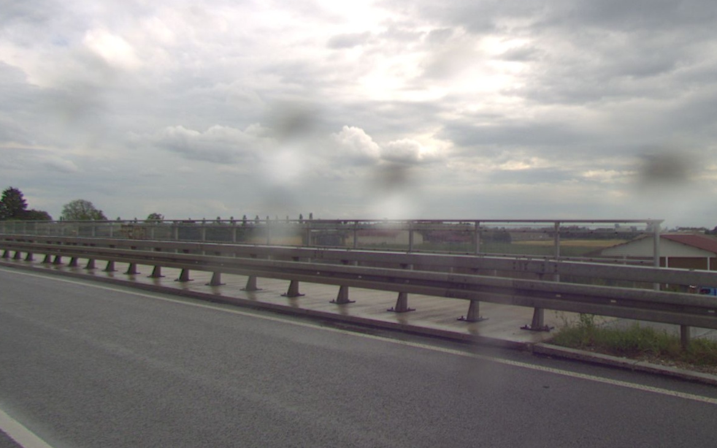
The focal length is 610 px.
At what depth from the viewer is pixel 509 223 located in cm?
1128

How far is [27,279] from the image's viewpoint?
660 inches

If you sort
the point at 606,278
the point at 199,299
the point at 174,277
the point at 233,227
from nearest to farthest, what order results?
the point at 606,278, the point at 199,299, the point at 174,277, the point at 233,227

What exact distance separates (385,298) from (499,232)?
2.62 meters

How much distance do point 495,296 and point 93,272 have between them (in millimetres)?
13461

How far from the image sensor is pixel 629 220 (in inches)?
371

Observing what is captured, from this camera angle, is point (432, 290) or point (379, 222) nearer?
point (432, 290)

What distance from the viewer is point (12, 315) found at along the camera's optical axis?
10324 mm

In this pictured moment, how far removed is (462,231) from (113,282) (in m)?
8.03

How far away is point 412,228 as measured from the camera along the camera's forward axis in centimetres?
1313

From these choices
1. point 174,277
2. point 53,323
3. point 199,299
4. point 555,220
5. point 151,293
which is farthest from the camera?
point 174,277

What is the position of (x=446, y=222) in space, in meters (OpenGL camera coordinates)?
(1.80, 0.02, -12.40)

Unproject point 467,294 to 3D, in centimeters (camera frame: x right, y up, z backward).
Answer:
(137, -86, -758)

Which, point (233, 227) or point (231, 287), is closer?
point (231, 287)

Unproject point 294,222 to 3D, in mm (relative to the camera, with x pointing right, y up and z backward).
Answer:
(-1627, 41, -16304)

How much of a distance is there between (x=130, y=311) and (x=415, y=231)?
223 inches

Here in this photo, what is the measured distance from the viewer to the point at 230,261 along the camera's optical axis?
11.9 meters

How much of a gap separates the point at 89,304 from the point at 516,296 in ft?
24.9

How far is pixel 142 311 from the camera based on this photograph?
1053 cm

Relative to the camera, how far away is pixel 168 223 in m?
21.7

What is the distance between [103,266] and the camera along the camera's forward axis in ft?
64.2

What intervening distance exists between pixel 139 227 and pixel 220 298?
13.4 metres

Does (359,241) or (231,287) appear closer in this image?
(231,287)
